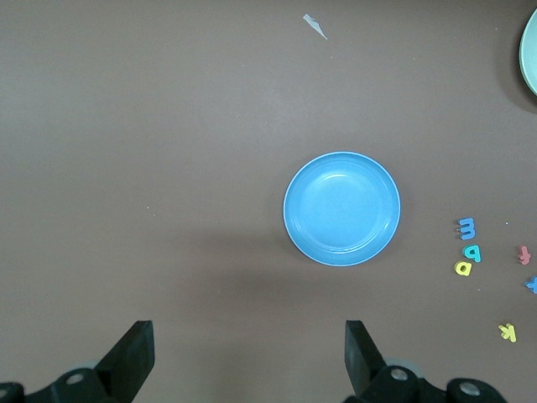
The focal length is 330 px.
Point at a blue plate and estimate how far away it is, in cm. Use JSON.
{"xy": [341, 203], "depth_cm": 56.5}
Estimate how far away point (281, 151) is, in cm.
56.7
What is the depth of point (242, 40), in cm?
54.7
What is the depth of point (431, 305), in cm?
59.0
